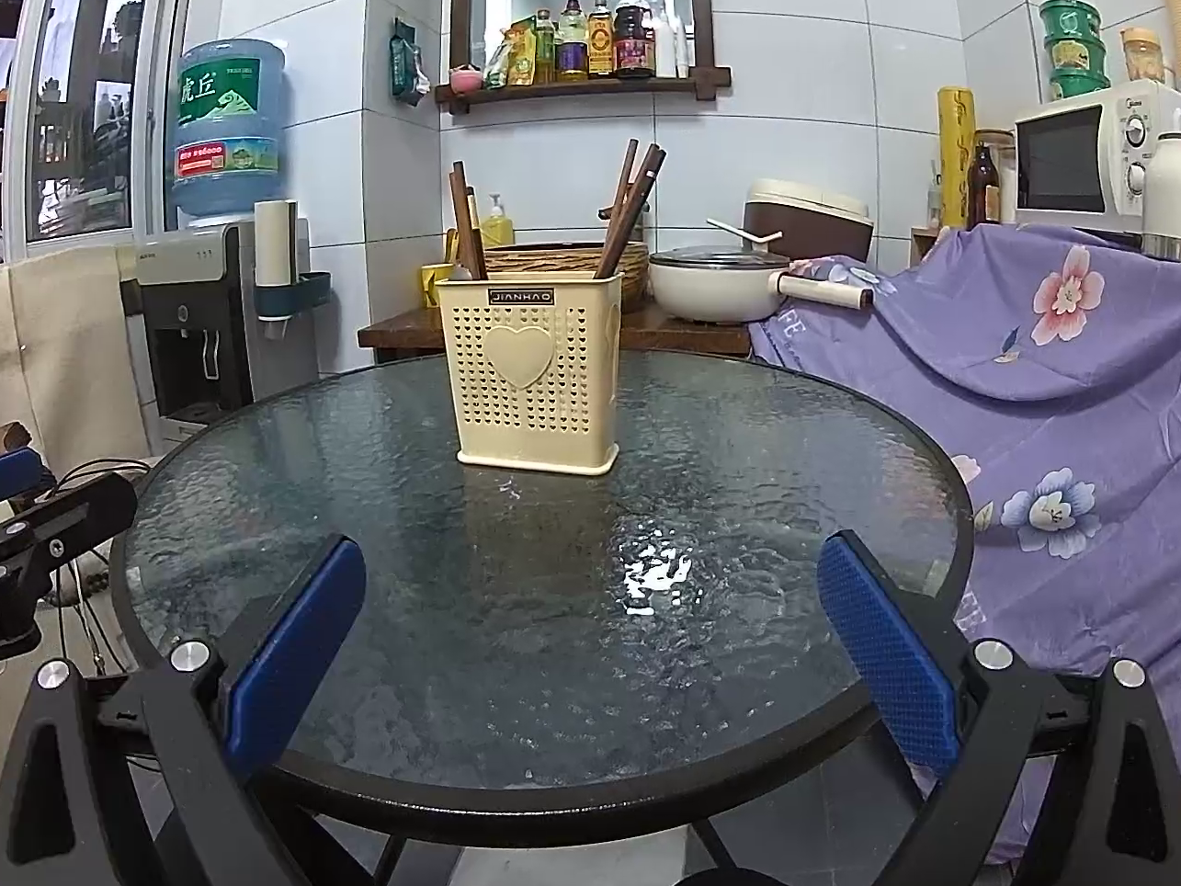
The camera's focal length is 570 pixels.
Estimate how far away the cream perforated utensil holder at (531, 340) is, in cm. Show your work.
Real span ≈ 15.9 cm
Edge pixels: (526, 468), (529, 273)
Span in the image = √((529 - 526)² + (468 - 273)²) = 195 px
Depth = focal length × real span / span in the image = 570 × 15.9 / 195 = 46.5 cm
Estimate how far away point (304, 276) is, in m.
1.08
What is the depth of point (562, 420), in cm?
44.4
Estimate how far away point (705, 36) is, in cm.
123.7
